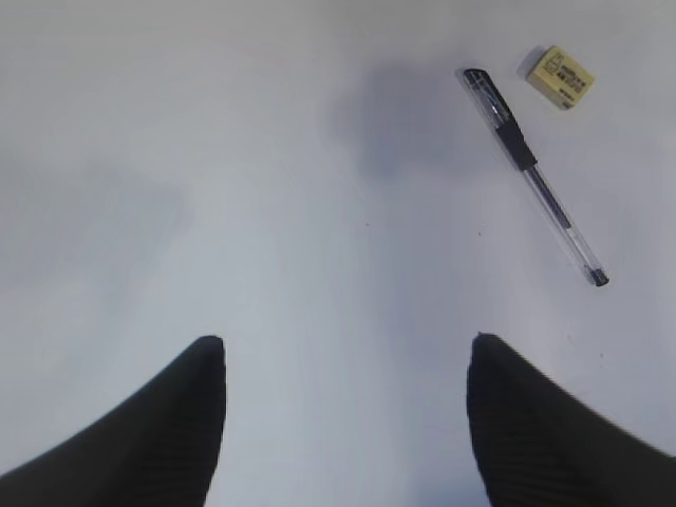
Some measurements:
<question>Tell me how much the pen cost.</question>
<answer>Can't tell from the photo.</answer>
<question>please estimate depth for the point located at column 560, row 77
(Unit: metres) Use a full sentence.</question>
<answer>The range from the camera to the point located at column 560, row 77 is 0.305m.</answer>
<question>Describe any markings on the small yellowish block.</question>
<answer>It has small dark printed markings on its surface.</answer>
<question>How distant is the pen located at column 533, row 174 from the point located at column 560, row 77? (Unit: metres) Use a full sentence.</question>
<answer>Measured point to point, the point located at column 560, row 77 and the pen located at column 533, row 174 are 0.057m apart.</answer>
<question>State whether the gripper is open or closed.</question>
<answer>The gripper is open, with a wide gap between its two dark fingers.</answer>
<question>What's the camera depth reading for the pen located at column 533, row 174? (Unit: metres) Use a full sentence.</question>
<answer>The distance from the camera to the pen located at column 533, row 174 is 0.313m.</answer>
